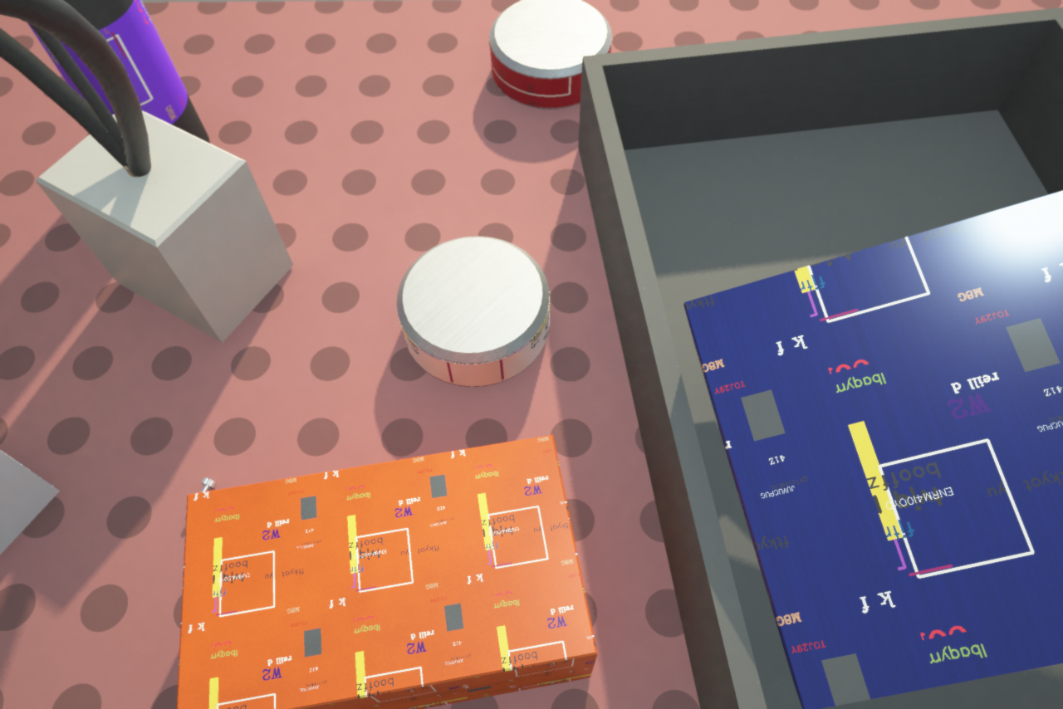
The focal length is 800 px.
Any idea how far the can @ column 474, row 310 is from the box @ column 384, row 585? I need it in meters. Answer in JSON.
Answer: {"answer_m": 0.160}
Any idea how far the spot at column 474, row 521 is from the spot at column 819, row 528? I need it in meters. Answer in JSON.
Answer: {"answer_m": 0.140}
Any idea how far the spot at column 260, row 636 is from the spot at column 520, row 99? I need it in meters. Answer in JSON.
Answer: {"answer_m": 0.386}
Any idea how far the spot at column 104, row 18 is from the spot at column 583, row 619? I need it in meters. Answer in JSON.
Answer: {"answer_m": 0.399}
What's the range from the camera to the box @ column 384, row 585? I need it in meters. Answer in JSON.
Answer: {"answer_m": 0.330}
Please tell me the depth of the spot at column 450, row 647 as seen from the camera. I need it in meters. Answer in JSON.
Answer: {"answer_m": 0.318}
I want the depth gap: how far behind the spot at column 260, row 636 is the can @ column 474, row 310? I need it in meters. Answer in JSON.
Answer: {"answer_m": 0.111}
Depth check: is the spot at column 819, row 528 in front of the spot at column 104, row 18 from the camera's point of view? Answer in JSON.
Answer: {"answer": true}
